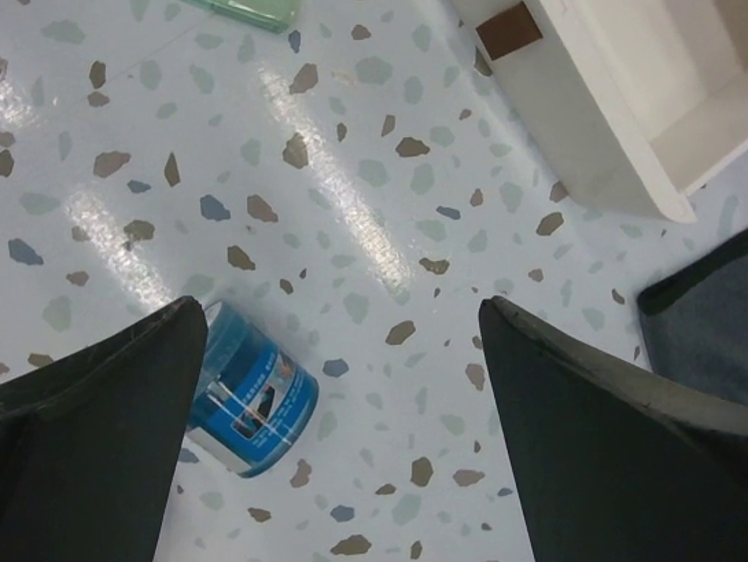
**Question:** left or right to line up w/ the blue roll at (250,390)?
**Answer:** Left, judging by the image.

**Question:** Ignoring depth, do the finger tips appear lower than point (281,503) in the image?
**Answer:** No.

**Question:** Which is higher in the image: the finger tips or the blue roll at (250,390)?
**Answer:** In the image, the finger tips appear higher than the blue roll at (250,390).

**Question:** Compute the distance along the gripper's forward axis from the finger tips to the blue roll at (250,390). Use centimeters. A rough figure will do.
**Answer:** Around 3 centimeters to go.

